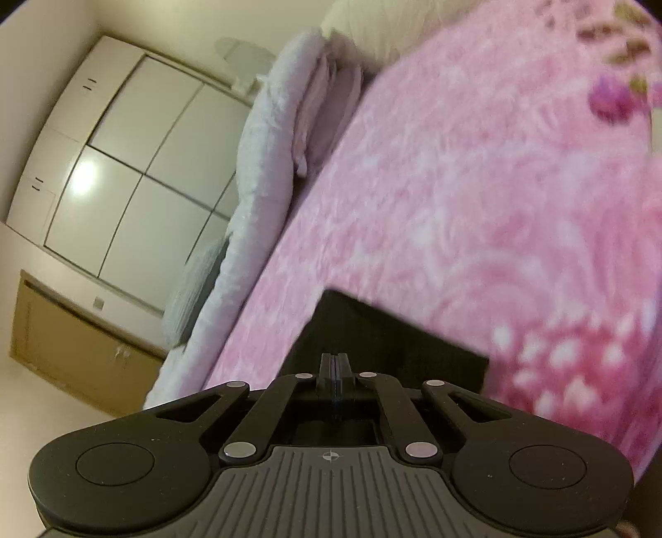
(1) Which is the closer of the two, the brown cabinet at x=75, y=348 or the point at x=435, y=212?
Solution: point at x=435, y=212
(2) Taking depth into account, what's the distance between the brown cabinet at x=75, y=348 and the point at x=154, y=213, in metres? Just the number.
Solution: 1.36
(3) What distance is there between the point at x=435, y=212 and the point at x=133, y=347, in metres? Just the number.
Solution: 2.64
